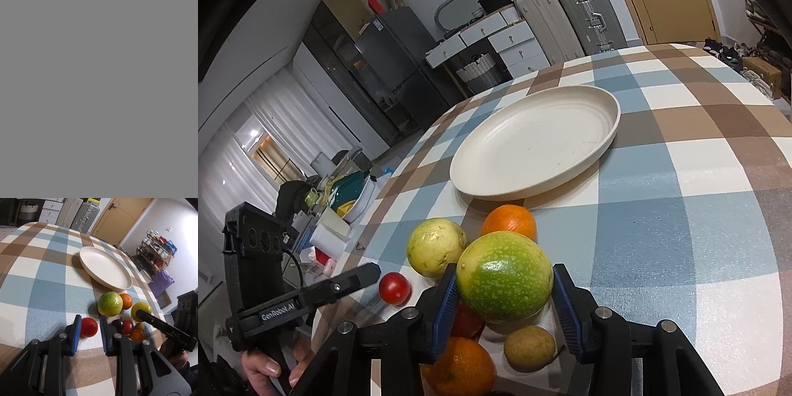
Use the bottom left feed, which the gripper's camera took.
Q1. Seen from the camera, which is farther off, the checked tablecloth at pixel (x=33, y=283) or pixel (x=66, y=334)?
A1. checked tablecloth at pixel (x=33, y=283)

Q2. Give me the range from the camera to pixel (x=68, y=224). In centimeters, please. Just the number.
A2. 126.7

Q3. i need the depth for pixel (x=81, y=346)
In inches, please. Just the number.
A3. 5.1

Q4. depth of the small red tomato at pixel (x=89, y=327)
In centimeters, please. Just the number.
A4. 13.0

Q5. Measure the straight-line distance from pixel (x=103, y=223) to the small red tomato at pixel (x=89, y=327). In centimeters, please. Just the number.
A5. 246.1

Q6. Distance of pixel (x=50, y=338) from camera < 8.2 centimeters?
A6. no

